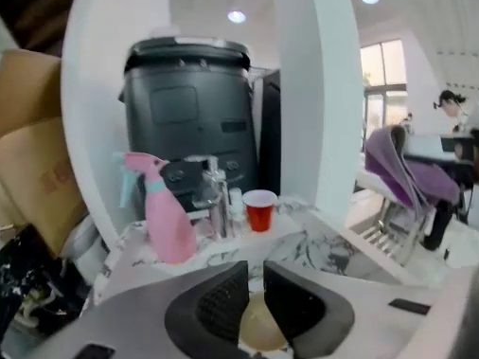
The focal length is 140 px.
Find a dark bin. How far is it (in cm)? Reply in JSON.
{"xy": [190, 106], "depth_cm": 43.5}
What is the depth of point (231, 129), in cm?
54.0
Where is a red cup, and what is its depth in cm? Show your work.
Location: (259, 209)
Opposite edges: (259, 189), (259, 232)
Size in the image = 232 − 189 = 43 px
True size ≈ 9.7 cm
Depth = focal length × true size / size in the image = 140 × 9.7 / 43 = 31.6 cm
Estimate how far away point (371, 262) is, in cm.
17.4
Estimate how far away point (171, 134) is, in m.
0.439
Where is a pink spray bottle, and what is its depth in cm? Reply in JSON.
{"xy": [167, 225], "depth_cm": 21.0}
